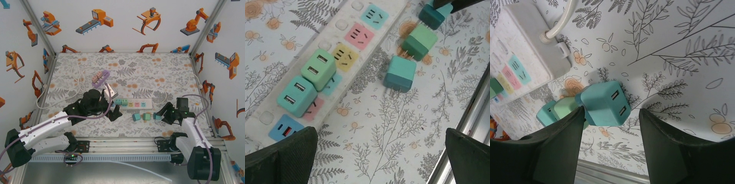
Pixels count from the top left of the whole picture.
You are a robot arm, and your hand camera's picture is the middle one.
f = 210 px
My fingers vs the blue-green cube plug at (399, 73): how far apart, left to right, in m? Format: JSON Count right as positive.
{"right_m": 0.029}
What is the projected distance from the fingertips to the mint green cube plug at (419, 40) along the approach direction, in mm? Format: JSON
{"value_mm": 208}
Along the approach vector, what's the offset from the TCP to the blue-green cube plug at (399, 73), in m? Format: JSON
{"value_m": 0.155}
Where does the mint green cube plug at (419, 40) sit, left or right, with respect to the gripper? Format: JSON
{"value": "right"}
